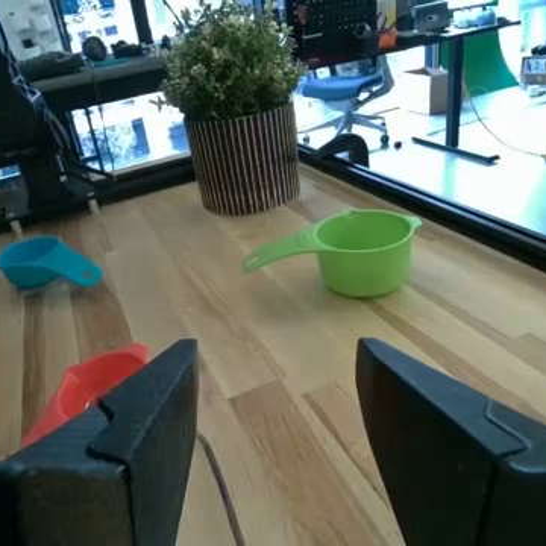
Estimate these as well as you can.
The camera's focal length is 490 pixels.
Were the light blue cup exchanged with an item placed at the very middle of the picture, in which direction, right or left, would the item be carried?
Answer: left
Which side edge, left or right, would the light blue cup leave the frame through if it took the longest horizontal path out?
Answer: right
